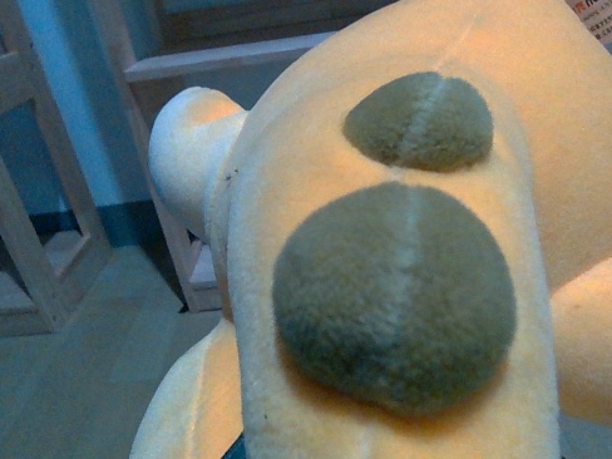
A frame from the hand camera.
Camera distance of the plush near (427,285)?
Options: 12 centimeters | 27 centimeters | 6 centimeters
6 centimeters
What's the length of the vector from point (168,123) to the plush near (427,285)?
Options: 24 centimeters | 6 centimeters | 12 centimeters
12 centimeters
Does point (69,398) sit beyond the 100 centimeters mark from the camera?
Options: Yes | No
No
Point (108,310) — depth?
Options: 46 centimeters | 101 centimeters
101 centimeters
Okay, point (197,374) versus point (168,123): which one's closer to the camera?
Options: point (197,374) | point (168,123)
point (197,374)
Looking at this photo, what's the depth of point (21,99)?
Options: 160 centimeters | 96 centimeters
96 centimeters
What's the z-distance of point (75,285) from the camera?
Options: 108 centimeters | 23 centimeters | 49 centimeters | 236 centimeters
108 centimeters
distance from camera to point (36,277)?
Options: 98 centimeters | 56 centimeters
98 centimeters
